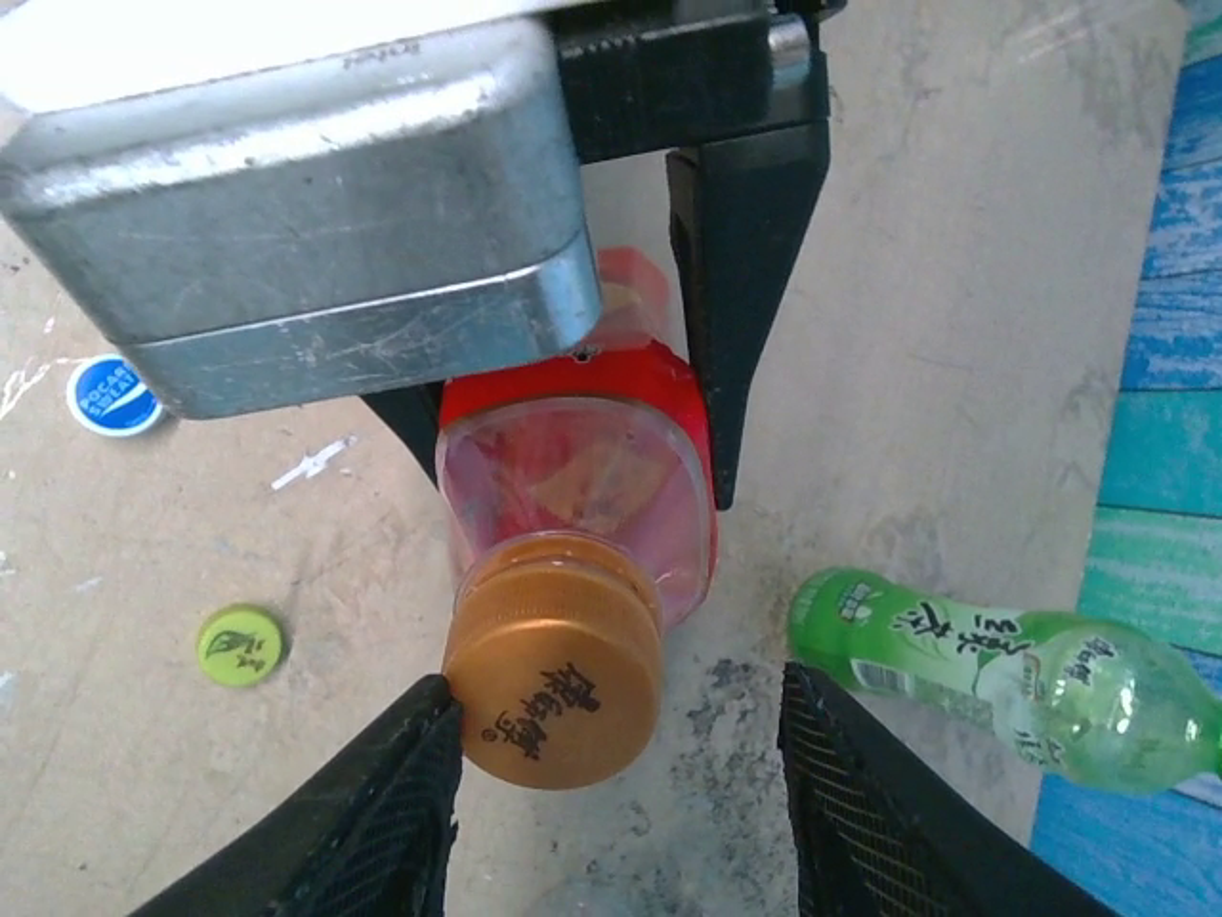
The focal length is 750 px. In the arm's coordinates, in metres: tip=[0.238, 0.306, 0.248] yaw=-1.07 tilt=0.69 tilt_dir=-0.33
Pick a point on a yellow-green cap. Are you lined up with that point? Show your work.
Yellow-green cap: pixel (239, 648)
Spot straight below the gripper: (619, 706)
Error right in the image: about -0.032 m
Error up in the image: about -0.046 m (as if seen from straight overhead; perspective puts the point's pixel above the landing spot)
Image right, in the arm's axes = (cos(yaw), sin(yaw)) = (cos(-1.07), sin(-1.07)) = (0.480, -0.877)
Image up, in the arm's axes = (-sin(yaw), cos(yaw)) = (0.877, 0.480)
Move = error right * image right + error up * image up = -0.032 * (0.480, -0.877) + (-0.046) * (0.877, 0.480) = (-0.056, 0.006) m
Goal = tip + move = (0.238, 0.306) + (-0.056, 0.006) = (0.182, 0.312) m
Length of the move = sqrt((-0.056)^2 + 0.006^2) = 0.056 m
Lined up (within 0.02 m)? 0.056 >= 0.02, so no
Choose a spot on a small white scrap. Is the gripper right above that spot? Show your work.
Small white scrap: pixel (312, 467)
Spot straight below the gripper: (619, 706)
Error right in the image: about -0.003 m
Error up in the image: about 0.022 m
Image right, in the arm's axes = (cos(yaw), sin(yaw)) = (cos(-1.07), sin(-1.07)) = (0.480, -0.877)
Image up, in the arm's axes = (-sin(yaw), cos(yaw)) = (0.877, 0.480)
Move = error right * image right + error up * image up = -0.003 * (0.480, -0.877) + 0.022 * (0.877, 0.480) = (0.018, 0.013) m
Goal = tip + move = (0.238, 0.306) + (0.018, 0.013) = (0.256, 0.319) m
Length of the move = sqrt(0.018^2 + 0.013^2) = 0.022 m
Lined up (within 0.02 m)? 0.022 >= 0.02, so no
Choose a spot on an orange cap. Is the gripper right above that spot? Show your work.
Orange cap: pixel (554, 648)
Spot straight below the gripper: (619, 706)
Error right in the image: about -0.008 m
Error up in the image: about 0.009 m
Image right, in the arm's axes = (cos(yaw), sin(yaw)) = (cos(-1.07), sin(-1.07)) = (0.480, -0.877)
Image up, in the arm's axes = (-sin(yaw), cos(yaw)) = (0.877, 0.480)
Move = error right * image right + error up * image up = -0.008 * (0.480, -0.877) + 0.009 * (0.877, 0.480) = (0.004, 0.011) m
Goal = tip + move = (0.238, 0.306) + (0.004, 0.011) = (0.242, 0.317) m
Length of the move = sqrt(0.004^2 + 0.011^2) = 0.012 m
Lined up (within 0.02 m)? 0.012 < 0.02, so yes
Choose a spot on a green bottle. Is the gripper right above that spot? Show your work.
Green bottle: pixel (1100, 705)
Spot straight below the gripper: (619, 706)
Error right in the image: about 0.248 m
Error up in the image: about -0.072 m
Image right, in the arm's axes = (cos(yaw), sin(yaw)) = (cos(-1.07), sin(-1.07)) = (0.480, -0.877)
Image up, in the arm's axes = (-sin(yaw), cos(yaw)) = (0.877, 0.480)
Move = error right * image right + error up * image up = 0.248 * (0.480, -0.877) + (-0.072) * (0.877, 0.480) = (0.056, -0.252) m
Goal = tip + move = (0.238, 0.306) + (0.056, -0.252) = (0.294, 0.054) m
Length of the move = sqrt(0.056^2 + (-0.252)^2) = 0.258 m
Lined up (within 0.02 m)? 0.258 >= 0.02, so no
